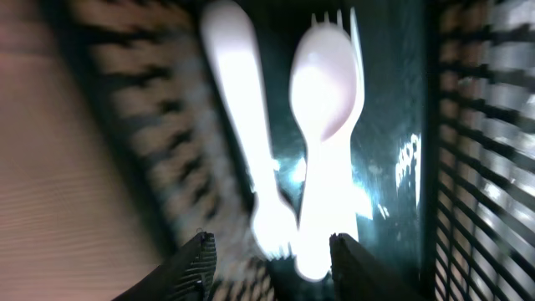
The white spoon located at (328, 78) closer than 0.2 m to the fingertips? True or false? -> True
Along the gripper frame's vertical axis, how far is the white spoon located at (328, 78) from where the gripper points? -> 0.046 m up
